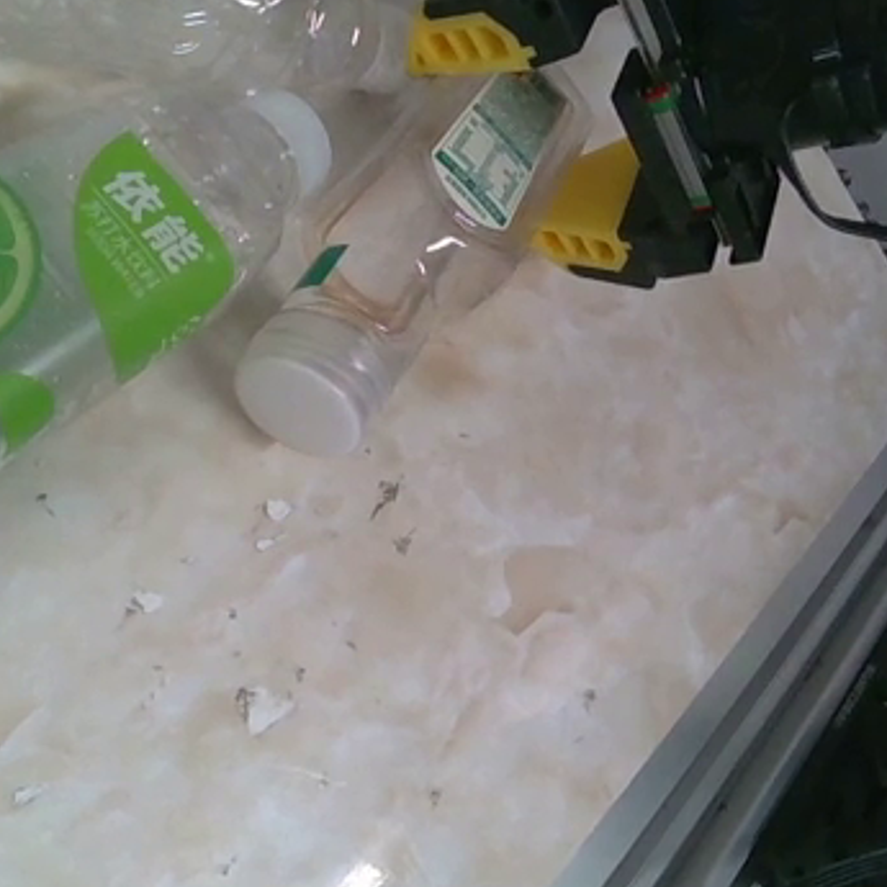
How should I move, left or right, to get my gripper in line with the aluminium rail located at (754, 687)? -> Right.
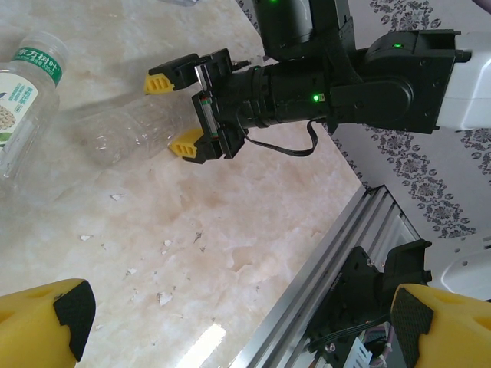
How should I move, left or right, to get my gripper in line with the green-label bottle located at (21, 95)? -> Left.
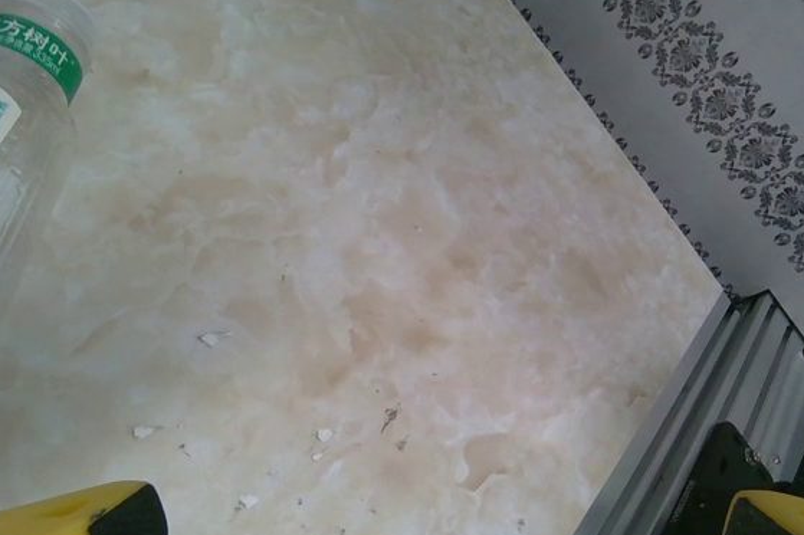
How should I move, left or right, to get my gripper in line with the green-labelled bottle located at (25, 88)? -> Left.
